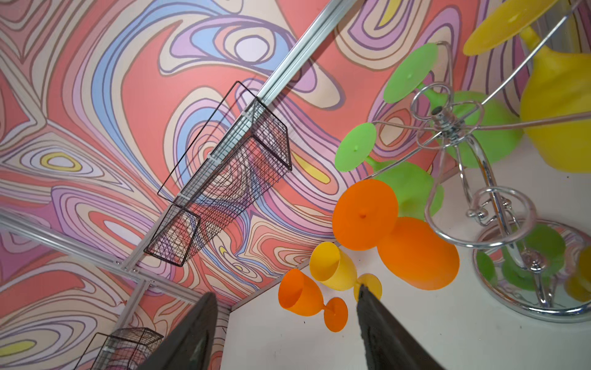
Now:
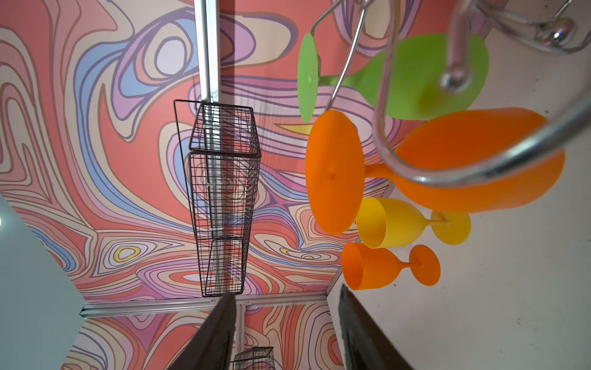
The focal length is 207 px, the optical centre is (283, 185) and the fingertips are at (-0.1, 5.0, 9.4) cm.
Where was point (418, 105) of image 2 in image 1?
[401, 204]
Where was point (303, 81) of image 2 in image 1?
[347, 145]
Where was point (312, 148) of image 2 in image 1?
[353, 193]
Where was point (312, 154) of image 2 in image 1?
[351, 194]
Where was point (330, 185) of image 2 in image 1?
[360, 220]
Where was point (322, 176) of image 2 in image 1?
[355, 212]
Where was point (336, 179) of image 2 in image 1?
[365, 220]
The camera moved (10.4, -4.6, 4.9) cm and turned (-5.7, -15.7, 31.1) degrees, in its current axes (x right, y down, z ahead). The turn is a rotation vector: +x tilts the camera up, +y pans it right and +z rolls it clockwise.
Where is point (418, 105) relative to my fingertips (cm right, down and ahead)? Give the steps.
In image 1: (401, 204)
Lens distortion: small
With the camera's turn undone = (401, 204) rotated by (5.7, 15.7, -31.1) degrees = (476, 89)
Parallax in x = 476 - 418 = 58 px
Pixels from centre = 476 - 283 = 193 px
Depth = (focal length * move right - pixels from centre * move ahead) / parallax = (207 * 10.4 - 193 * 4.9) / 58 = (2152.8 - 945.7) / 58 = 1207.1 / 58 = 20.8 cm
Right of the camera ~ 13.6 cm
Down from the camera ~ -7.5 cm
Offset = (right, down, depth) - fingertips = (13.6, -7.5, 20.8) - (-0.1, 5.0, 9.4) = (13.7, -12.5, 11.4) cm
If I closed now, would that point be between the fingertips? no
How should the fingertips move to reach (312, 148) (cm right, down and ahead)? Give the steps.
In image 1: (353, 193)
Lens distortion: small
With the camera's turn undone = (353, 193) rotated by (5.7, 15.7, -31.1) degrees = (410, 113)
Parallax in x = 410 - 312 = 98 px
Pixels from centre = 410 - 283 = 127 px
Depth = (focal length * move right - pixels from centre * move ahead) / parallax = (207 * 10.4 - 127 * 4.9) / 98 = (2152.8 - 622.3) / 98 = 1530.5 / 98 = 15.6 cm
Right of the camera ~ 2.2 cm
Down from the camera ~ -2.6 cm
Offset = (right, down, depth) - fingertips = (2.2, -2.6, 15.6) - (-0.1, 5.0, 9.4) = (2.3, -7.6, 6.2) cm
If I closed now, would that point be between the fingertips? no
